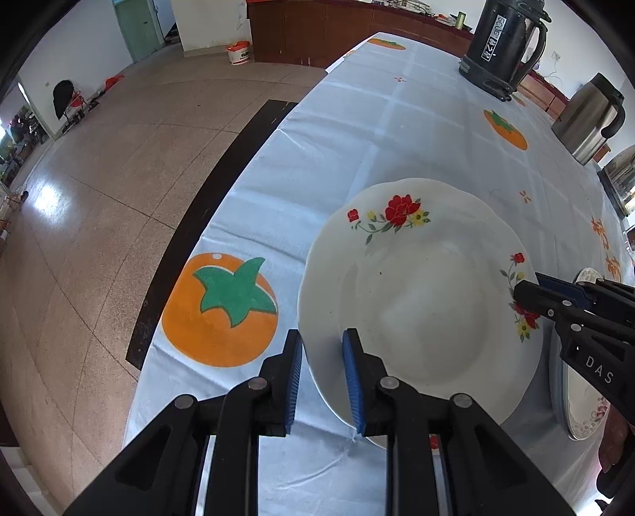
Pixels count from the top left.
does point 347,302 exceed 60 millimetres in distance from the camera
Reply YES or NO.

YES.

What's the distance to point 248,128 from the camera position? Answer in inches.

26.5 inches.

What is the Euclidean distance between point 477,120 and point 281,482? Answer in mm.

456 millimetres.

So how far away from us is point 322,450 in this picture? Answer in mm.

124 millimetres.

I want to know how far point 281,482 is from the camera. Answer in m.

0.114 metres.

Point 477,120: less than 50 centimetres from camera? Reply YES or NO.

YES.

